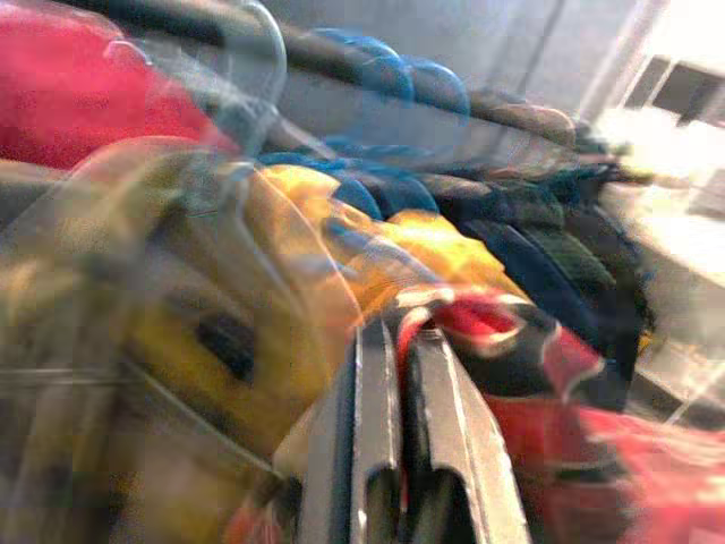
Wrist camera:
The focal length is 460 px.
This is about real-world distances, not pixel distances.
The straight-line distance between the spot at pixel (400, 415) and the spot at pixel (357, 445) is 1 cm.
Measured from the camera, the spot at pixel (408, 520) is 7 cm away.
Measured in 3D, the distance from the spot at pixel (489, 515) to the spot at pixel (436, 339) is 3 cm.
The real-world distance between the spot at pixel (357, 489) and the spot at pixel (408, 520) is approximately 1 cm.
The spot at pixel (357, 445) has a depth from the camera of 7 cm.
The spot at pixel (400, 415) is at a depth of 8 cm.
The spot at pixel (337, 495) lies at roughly 6 cm from the camera.
